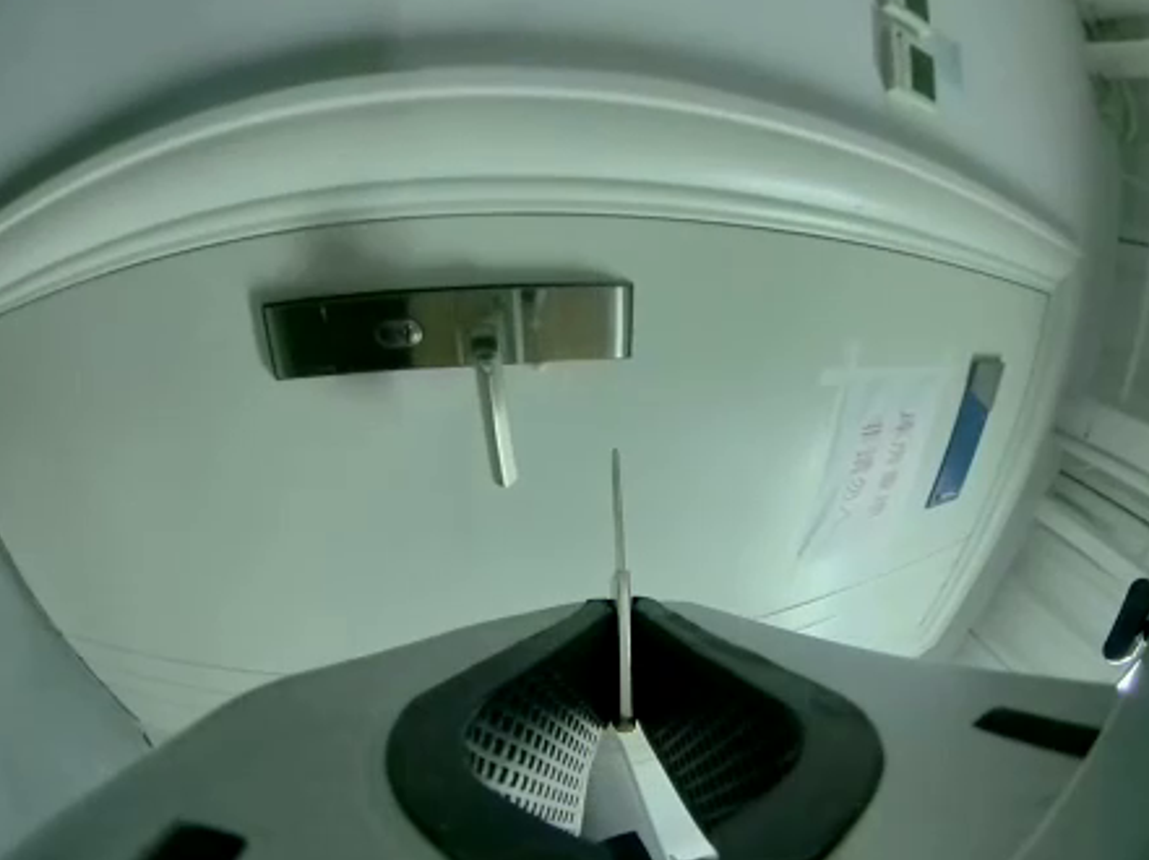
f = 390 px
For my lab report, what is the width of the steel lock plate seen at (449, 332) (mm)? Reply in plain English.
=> A gripper closing on the steel lock plate seen at (449, 332) needs an opening of about 68 millimeters.
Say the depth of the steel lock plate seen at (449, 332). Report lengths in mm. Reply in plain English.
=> The steel lock plate seen at (449, 332) lies at roughly 313 millimeters from the camera.
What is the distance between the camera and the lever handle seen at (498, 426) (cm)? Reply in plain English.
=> Measured from the camera, the lever handle seen at (498, 426) is 29.7 centimeters away.
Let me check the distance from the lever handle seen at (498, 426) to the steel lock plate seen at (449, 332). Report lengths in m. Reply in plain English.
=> Measured point to point, the lever handle seen at (498, 426) and the steel lock plate seen at (449, 332) are 0.093 meters apart.
